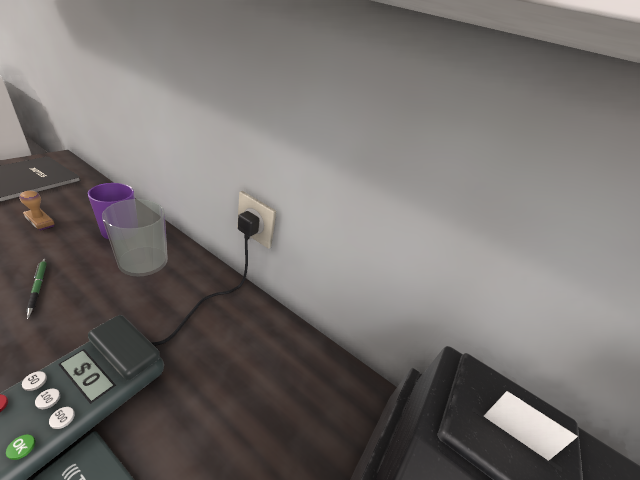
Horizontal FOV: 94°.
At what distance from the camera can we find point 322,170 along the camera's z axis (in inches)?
16.85

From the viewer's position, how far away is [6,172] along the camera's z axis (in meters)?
0.739

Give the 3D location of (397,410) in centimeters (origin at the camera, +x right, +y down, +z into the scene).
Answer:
(10.1, 22.1, 38.8)

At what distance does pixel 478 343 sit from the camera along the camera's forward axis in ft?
1.319

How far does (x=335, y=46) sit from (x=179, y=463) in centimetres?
54.5

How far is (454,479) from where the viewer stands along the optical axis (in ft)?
0.830

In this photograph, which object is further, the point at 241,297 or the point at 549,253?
the point at 241,297

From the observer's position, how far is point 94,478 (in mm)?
342

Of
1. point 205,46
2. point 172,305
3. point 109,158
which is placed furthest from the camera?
point 109,158

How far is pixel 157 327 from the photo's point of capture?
51.5cm

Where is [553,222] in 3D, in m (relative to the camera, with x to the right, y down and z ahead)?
(0.234, -0.018, 0.299)

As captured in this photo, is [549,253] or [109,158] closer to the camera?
[549,253]

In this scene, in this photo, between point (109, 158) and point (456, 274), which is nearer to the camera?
point (456, 274)

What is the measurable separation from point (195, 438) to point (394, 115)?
0.485 m

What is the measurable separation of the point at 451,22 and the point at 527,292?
0.962 ft

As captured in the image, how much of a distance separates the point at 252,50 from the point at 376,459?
0.538 meters

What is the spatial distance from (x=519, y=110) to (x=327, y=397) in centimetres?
46.1

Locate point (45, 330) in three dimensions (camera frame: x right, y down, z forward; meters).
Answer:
(-0.433, 0.143, 0.471)

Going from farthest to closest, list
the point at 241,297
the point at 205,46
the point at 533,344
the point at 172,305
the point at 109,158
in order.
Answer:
the point at 109,158 → the point at 241,297 → the point at 172,305 → the point at 205,46 → the point at 533,344

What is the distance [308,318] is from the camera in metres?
0.589

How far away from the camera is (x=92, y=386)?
388 millimetres

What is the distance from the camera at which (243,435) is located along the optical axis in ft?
1.366

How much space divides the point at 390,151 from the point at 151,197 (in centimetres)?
63.4
